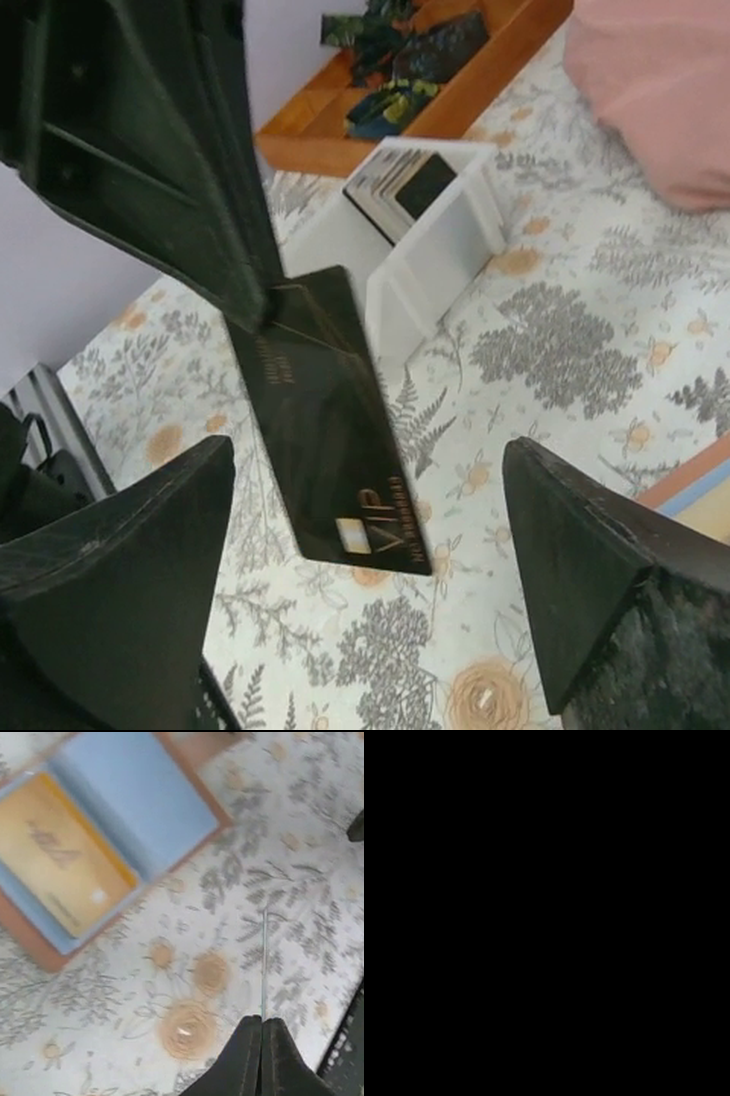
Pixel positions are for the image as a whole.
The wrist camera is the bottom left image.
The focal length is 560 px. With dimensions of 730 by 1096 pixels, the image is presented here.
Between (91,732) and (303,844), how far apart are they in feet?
0.565

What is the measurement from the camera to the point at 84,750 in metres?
0.354

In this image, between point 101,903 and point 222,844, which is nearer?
point 101,903

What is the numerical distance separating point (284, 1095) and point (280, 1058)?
19 mm

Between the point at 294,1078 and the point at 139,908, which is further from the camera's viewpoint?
the point at 139,908

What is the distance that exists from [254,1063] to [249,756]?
0.347m

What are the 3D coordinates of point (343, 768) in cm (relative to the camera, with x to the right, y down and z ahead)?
(13.3, -11.8, 44.8)

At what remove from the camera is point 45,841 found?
34.4cm

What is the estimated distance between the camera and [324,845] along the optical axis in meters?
0.433

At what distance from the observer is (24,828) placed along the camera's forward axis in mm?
340

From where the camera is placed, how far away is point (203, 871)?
39.3 cm

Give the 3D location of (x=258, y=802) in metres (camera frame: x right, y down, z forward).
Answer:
(0.058, -0.082, 0.414)

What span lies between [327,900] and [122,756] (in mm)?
186

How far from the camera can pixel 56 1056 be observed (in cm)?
34.4

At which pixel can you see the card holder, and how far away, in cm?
(74, 830), 34.9 cm

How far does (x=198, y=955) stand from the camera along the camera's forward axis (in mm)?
384

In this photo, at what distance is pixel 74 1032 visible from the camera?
0.349m
